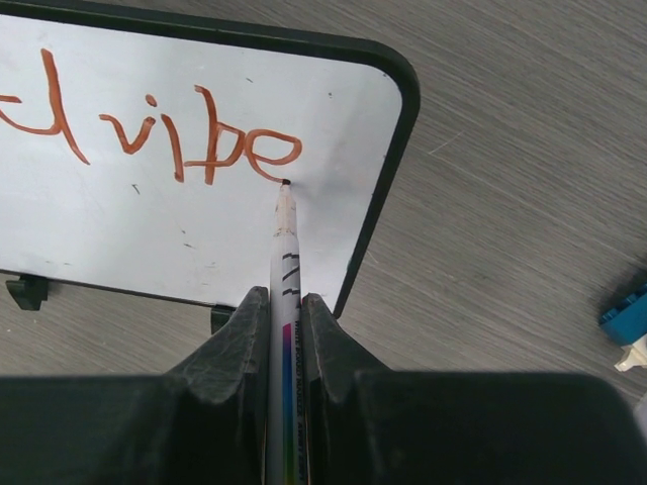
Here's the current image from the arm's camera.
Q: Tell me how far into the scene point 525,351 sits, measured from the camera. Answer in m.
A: ~0.343 m.
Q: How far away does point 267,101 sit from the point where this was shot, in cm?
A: ~14.8 cm.
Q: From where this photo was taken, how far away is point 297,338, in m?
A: ~0.116 m.
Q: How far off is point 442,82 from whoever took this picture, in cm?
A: ~30.6 cm.
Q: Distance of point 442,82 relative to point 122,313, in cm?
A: ~28.8 cm.
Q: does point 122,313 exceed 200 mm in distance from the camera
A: Yes.
